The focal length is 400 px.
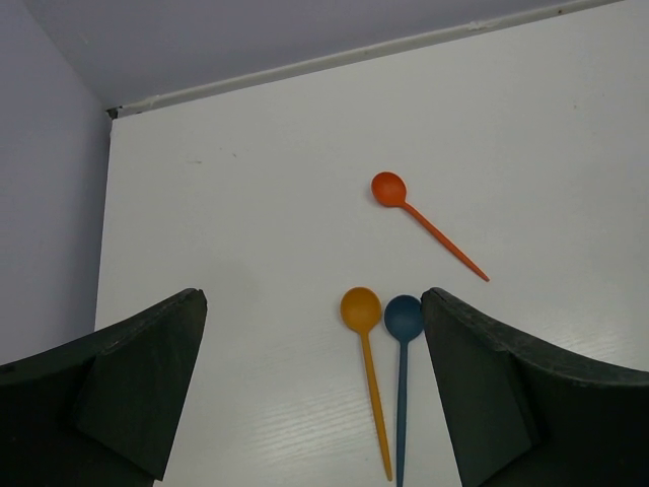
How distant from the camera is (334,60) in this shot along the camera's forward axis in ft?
2.094

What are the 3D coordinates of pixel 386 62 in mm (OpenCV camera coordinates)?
(92, -288, 608)

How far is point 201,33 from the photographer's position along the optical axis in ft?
1.893

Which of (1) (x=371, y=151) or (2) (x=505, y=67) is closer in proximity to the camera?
(1) (x=371, y=151)

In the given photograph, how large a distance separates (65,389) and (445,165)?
0.486 meters

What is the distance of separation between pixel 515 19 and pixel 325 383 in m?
0.646

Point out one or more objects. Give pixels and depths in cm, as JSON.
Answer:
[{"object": "red-orange spoon", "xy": [426, 224], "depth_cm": 45.3}]

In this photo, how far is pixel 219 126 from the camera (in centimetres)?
57.6

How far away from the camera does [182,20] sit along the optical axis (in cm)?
55.4

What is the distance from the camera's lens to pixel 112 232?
50.0 centimetres

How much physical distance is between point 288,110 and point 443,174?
24.5cm

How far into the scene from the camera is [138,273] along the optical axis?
46.7 centimetres

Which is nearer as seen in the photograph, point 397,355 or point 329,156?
point 397,355

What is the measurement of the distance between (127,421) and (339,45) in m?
0.663

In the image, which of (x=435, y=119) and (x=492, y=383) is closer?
(x=492, y=383)

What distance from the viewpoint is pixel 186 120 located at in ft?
1.935

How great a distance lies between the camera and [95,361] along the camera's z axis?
8.0 centimetres

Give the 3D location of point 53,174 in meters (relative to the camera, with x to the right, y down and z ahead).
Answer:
(-0.334, -0.092, 0.478)
